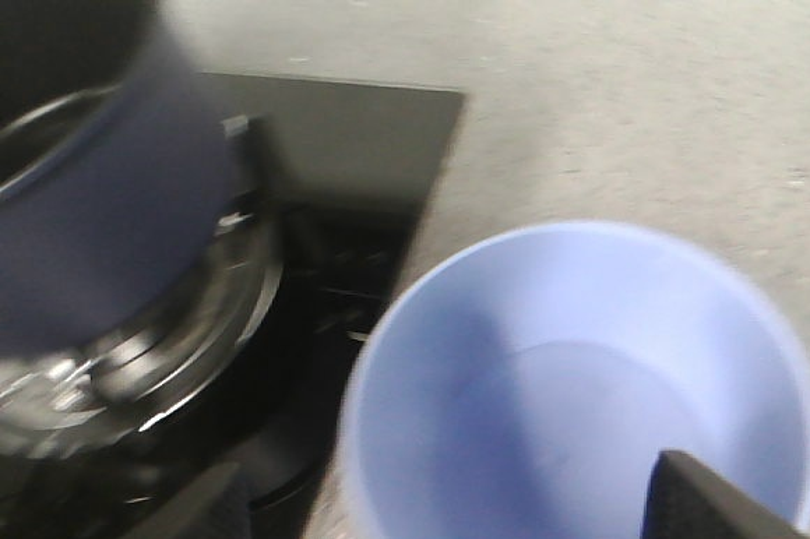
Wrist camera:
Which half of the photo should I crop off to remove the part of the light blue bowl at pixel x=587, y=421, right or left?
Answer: Right
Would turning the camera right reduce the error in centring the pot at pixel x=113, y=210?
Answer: No
